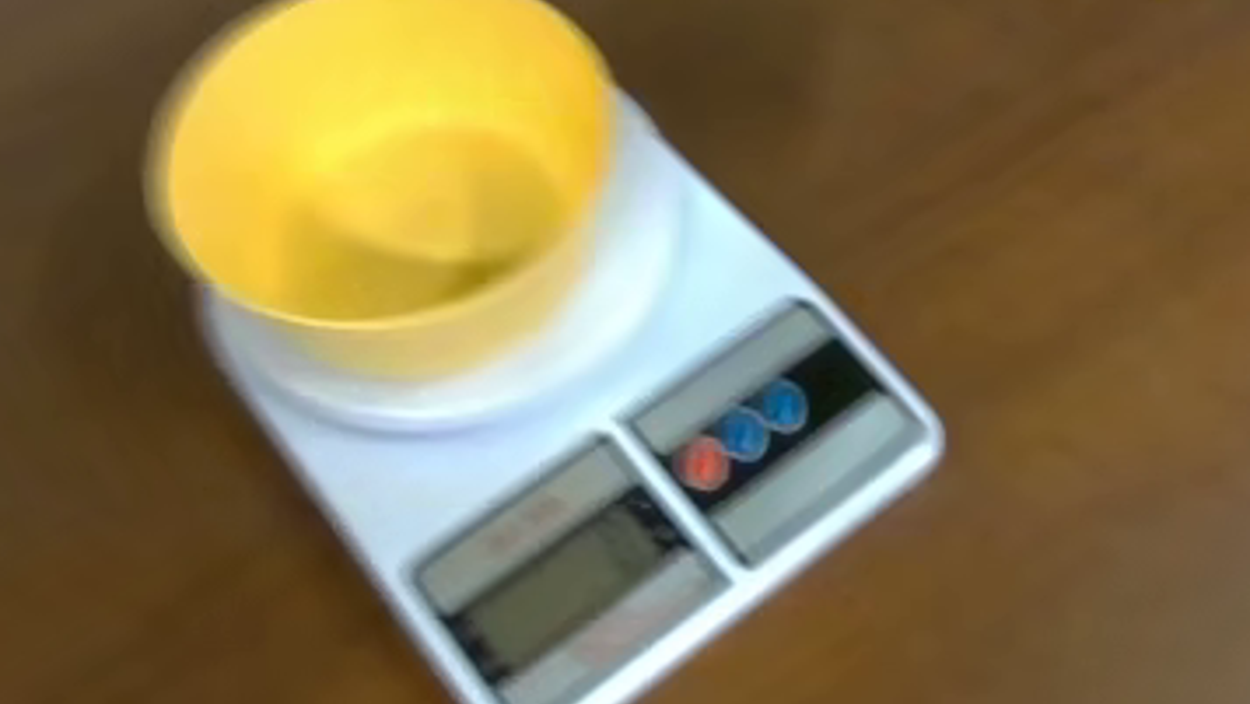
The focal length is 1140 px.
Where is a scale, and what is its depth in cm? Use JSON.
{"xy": [586, 495], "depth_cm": 31.6}
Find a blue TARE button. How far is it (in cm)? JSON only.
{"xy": [779, 401], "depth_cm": 32.8}
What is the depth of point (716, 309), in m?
0.339
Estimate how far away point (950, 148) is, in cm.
39.2
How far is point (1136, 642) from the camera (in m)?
0.312
